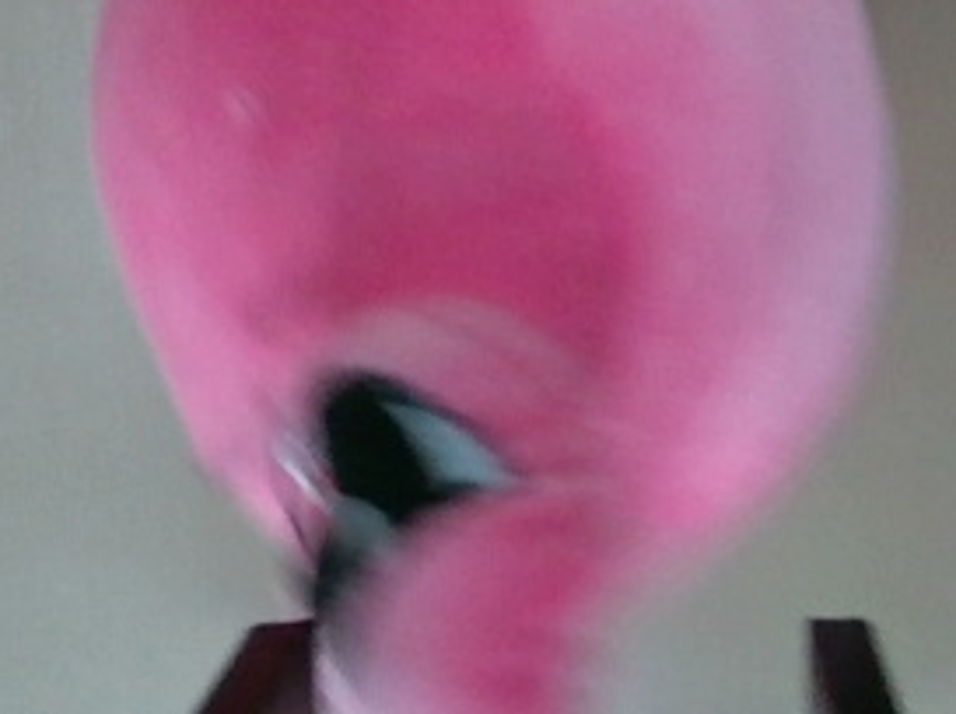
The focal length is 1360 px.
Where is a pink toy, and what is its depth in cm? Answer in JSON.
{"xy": [488, 99], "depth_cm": 20.0}
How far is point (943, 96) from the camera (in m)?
0.370
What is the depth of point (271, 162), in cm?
20.2
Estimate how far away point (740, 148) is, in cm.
21.9
